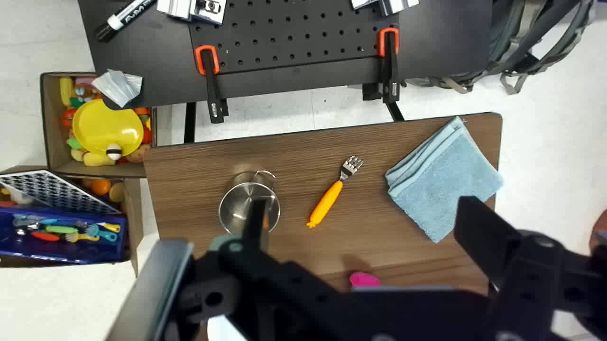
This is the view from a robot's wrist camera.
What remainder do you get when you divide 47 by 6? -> A remainder of 5
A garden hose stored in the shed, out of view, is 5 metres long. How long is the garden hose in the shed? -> The garden hose is 5 metres long.
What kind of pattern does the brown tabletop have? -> It has a streaky wood-grain pattern.
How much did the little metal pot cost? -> The photo can't tell us what the pot cost.
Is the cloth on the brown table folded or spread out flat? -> Folded
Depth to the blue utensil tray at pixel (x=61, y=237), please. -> 44.9 inches
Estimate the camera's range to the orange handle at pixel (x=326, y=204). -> 24.3 inches
